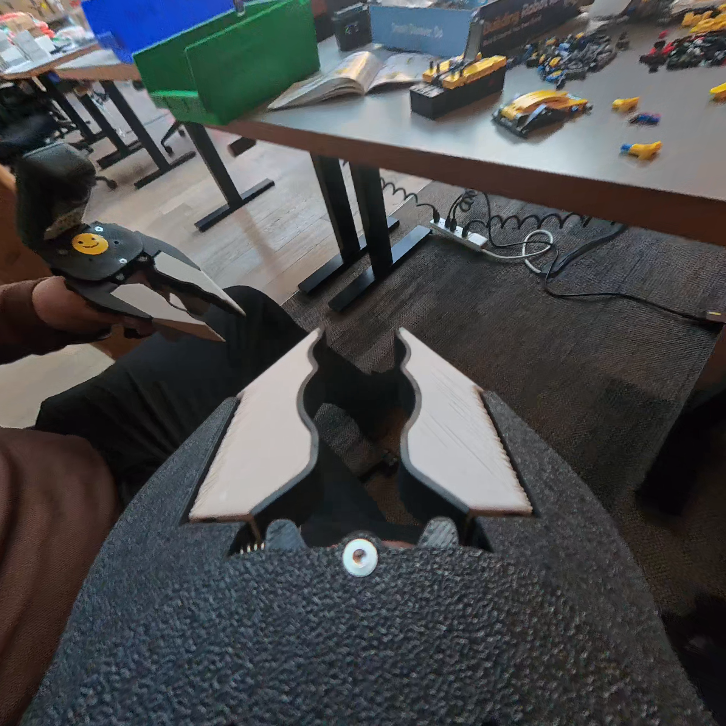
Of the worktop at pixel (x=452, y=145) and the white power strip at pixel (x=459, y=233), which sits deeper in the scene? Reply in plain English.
The white power strip is farther.
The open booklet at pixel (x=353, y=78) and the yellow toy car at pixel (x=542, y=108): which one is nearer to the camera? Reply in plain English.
That would be the yellow toy car.
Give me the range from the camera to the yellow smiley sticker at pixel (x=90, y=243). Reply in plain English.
Its depth is about 0.283 m.
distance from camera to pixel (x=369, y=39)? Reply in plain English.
0.662 m or so.
